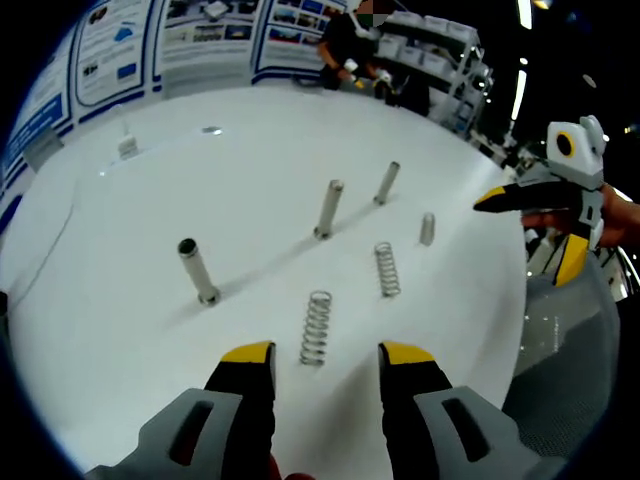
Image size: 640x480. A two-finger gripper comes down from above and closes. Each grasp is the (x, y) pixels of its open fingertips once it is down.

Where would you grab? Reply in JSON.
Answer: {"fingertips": [[408, 219], [443, 240]]}

